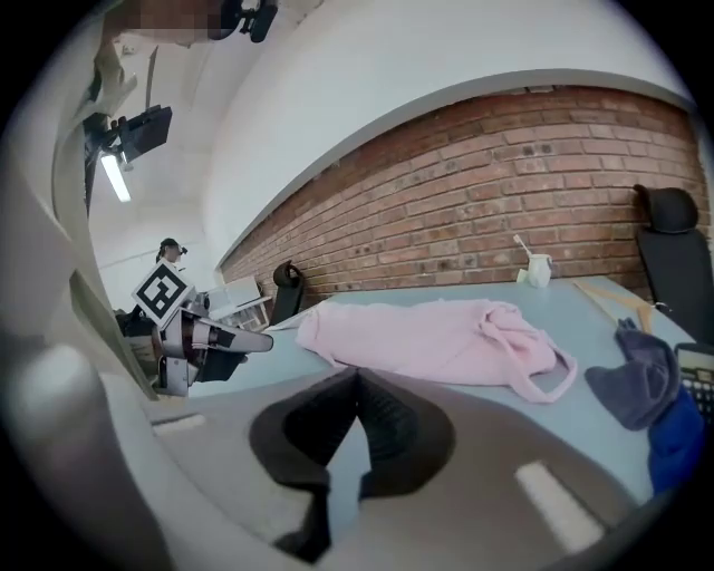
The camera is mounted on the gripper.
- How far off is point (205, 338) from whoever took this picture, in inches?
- 6.2 in
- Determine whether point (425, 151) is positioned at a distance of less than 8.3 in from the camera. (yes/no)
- no
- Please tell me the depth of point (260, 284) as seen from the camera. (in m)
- 1.739 m
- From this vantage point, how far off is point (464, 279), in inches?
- 22.9 in
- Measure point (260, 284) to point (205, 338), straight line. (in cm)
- 183.2 cm
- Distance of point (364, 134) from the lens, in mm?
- 539 mm
